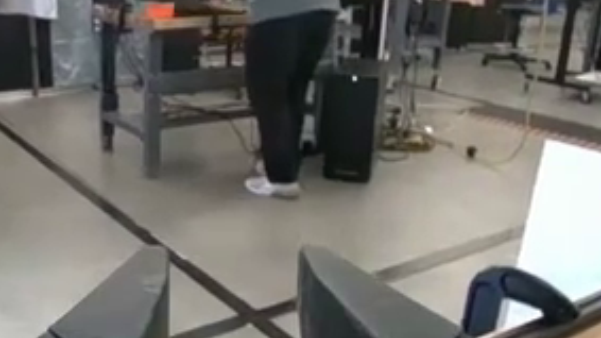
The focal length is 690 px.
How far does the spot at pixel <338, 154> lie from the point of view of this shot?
3.91 m

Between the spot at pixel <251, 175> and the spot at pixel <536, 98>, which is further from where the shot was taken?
the spot at pixel <536, 98>

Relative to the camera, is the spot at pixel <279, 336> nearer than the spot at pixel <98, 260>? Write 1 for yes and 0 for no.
1

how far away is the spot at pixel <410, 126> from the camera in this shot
4.78 m

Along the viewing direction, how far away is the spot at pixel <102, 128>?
4.25 m

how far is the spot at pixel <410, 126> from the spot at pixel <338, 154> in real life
1.03 m

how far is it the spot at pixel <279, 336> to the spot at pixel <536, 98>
4.04 m

